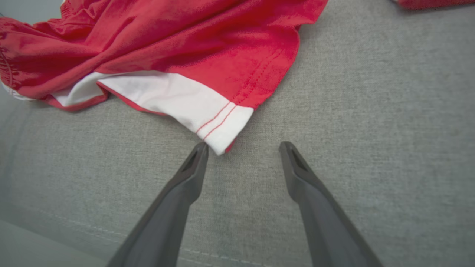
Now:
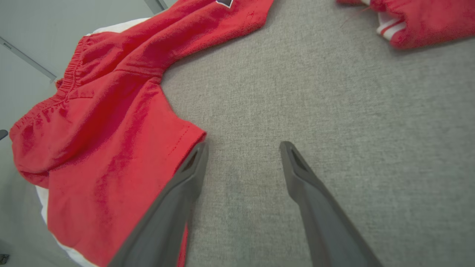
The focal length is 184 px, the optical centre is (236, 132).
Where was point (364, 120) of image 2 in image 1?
[372, 65]
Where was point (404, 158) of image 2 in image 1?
[409, 97]
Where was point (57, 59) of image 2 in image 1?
hidden
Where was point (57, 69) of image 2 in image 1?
hidden
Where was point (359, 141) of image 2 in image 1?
[367, 83]
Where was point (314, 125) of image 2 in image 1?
[323, 69]
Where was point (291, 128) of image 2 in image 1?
moved
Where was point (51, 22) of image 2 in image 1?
out of view
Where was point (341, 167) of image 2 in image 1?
[349, 105]
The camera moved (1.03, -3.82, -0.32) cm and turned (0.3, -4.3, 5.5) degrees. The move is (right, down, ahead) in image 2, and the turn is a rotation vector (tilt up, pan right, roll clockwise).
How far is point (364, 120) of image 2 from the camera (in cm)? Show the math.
Same point in image 1: (372, 65)
Lens distortion: small
Without the rotation = (372, 65) rotated by (-0.3, 4.3, -5.5) degrees = (387, 48)
Disparity in y = 48 - 120 = -72 px
Pixels from centre = 48 - 132 = -84 px
Depth = (focal length · move down - pixels from centre · move ahead) / disparity = (184 · (-3.82) - (-84) · (-0.32)) / (-72) = (-702.88 - 26.88) / (-72) = -729.76 / (-72) = 10.1 cm
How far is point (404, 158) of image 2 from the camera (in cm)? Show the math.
Same point in image 1: (409, 97)
Lens distortion: too large to triangulate
Depth by eye ≈ 8.6 cm
